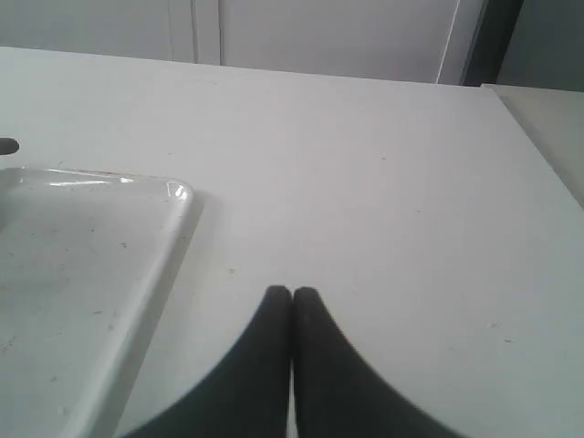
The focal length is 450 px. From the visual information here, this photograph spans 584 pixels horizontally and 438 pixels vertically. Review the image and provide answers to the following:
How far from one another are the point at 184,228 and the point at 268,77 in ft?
1.292

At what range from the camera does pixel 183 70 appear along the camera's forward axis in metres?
0.718

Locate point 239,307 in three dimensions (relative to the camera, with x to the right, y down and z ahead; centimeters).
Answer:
(-3.8, 8.0, 32.9)

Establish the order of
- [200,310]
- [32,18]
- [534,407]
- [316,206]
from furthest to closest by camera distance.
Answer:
[32,18]
[316,206]
[200,310]
[534,407]

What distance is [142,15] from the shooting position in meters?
0.840

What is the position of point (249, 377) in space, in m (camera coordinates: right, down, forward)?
(-0.007, 0.030, 0.075)

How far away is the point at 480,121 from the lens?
61.2 centimetres

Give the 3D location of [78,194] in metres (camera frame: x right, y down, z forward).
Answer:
(-0.201, -0.003, 0.430)

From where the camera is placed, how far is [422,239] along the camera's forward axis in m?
0.403

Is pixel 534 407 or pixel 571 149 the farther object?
pixel 571 149

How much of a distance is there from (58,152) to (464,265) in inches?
16.75

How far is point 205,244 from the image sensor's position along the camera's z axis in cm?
38.3

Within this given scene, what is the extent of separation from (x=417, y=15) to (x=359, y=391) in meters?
0.892

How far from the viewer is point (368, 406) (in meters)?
0.067

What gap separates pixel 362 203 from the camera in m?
0.443

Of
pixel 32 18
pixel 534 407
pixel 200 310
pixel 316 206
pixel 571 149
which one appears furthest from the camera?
pixel 32 18

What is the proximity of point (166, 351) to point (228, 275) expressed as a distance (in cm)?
7.8

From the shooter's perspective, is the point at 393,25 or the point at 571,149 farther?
the point at 393,25

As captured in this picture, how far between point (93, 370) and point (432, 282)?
25.0 centimetres

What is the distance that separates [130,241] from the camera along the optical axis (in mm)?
380

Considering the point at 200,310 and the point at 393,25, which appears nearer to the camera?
the point at 200,310

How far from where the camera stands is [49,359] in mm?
284

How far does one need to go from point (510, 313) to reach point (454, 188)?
16.8 cm
